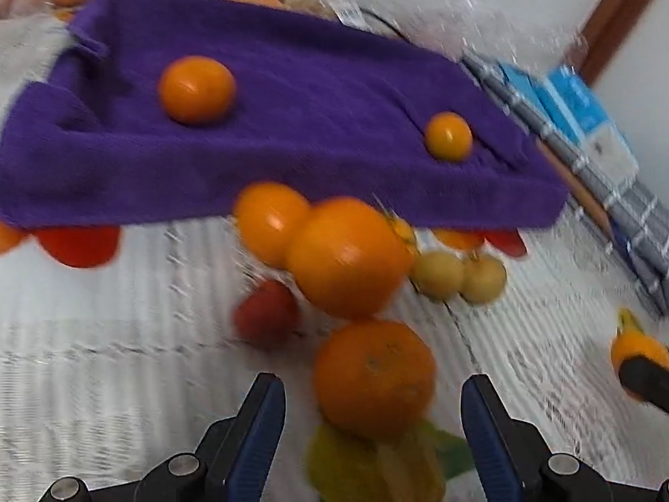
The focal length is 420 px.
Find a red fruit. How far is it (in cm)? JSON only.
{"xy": [268, 315], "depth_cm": 13.6}
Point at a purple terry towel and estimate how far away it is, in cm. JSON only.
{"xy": [332, 111], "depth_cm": 27.0}
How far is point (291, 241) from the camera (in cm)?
15.7
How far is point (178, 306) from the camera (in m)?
0.141
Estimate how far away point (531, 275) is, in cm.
26.0
